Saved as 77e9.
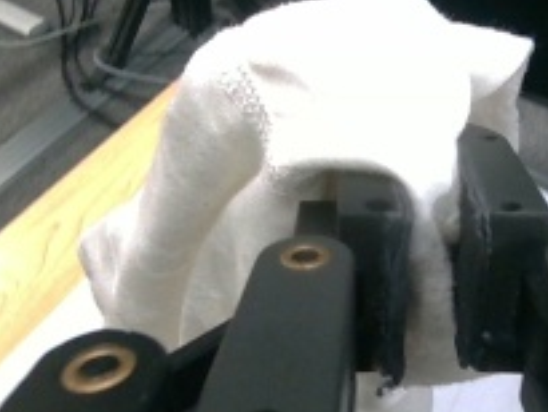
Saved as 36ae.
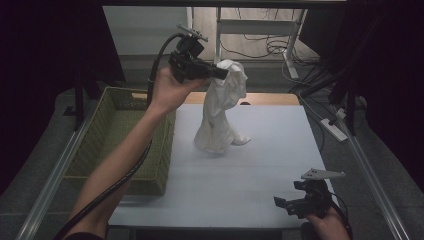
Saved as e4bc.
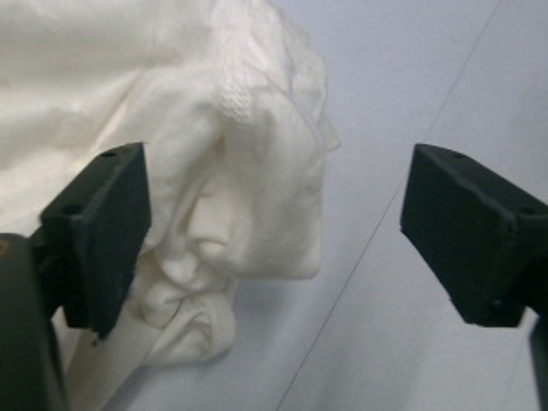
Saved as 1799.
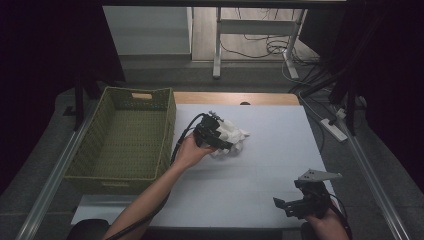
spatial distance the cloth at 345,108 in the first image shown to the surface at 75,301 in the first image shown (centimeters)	41.9
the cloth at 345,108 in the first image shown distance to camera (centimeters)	9.9
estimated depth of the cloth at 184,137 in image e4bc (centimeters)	10.3
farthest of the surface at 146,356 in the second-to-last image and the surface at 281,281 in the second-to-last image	surface at 281,281 in the second-to-last image
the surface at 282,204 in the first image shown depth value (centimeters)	10.2
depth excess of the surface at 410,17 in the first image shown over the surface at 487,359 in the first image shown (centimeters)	2.1
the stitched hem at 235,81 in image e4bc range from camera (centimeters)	10.2
